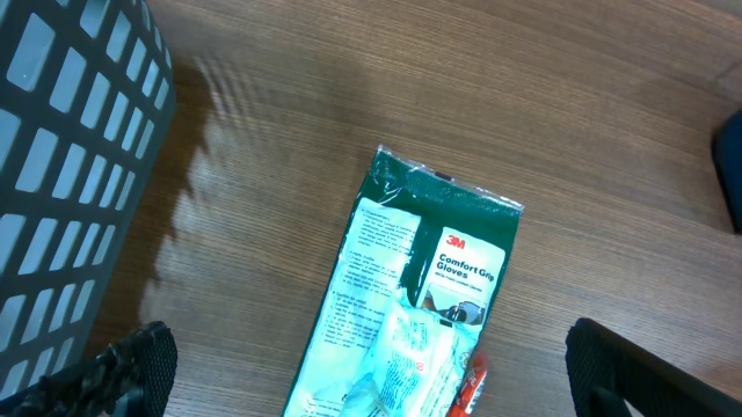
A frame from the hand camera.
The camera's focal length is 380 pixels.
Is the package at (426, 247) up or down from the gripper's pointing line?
Down.

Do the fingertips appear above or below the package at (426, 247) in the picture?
Below.

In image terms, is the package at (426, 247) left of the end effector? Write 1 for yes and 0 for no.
0

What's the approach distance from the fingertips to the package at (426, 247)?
18.5 centimetres.

